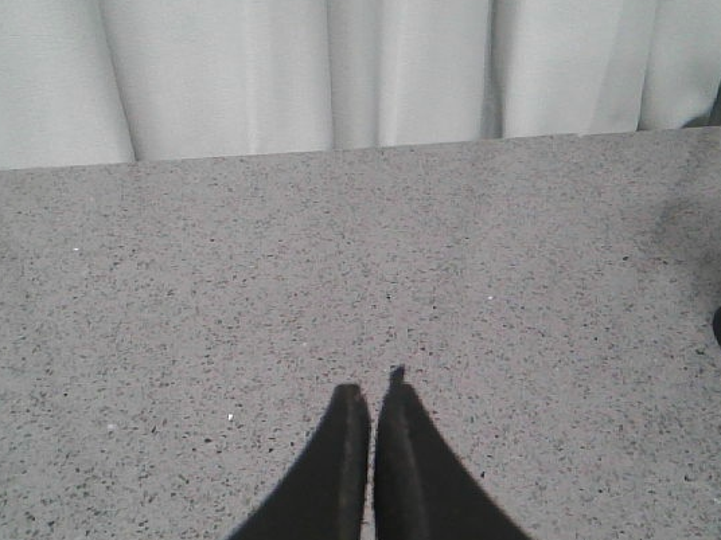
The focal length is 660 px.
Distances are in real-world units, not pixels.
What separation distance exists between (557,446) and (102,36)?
1.320 feet

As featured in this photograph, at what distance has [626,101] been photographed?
575mm

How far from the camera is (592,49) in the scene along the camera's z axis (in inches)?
20.84

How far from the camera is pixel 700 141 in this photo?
1.895 ft

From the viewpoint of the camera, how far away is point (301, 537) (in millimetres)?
70

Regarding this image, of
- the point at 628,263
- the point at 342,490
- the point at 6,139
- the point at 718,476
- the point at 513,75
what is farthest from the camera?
the point at 513,75

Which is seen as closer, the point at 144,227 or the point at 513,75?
the point at 144,227

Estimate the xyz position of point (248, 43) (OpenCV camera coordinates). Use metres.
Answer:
(-0.081, -0.163, 0.474)

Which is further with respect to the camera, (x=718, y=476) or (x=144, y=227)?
(x=144, y=227)

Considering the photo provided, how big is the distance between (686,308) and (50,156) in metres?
0.456

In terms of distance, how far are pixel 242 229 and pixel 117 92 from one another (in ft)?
0.494

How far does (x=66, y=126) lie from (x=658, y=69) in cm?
50.8

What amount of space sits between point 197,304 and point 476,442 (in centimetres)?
18.0

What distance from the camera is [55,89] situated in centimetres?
47.1

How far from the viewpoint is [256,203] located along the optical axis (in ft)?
1.573

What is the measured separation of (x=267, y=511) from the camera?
0.075 meters

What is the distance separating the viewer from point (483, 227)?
46.8cm

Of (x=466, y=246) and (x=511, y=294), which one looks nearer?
(x=511, y=294)

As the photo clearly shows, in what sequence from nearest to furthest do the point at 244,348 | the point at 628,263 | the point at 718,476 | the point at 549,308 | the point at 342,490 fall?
the point at 342,490
the point at 718,476
the point at 244,348
the point at 549,308
the point at 628,263

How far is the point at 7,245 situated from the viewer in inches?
17.04

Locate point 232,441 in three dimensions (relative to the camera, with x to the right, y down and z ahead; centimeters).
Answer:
(-6.2, 8.2, 32.5)

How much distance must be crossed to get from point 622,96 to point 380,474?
0.548 meters

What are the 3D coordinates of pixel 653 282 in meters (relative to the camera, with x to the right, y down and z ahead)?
(0.189, 0.008, 0.427)
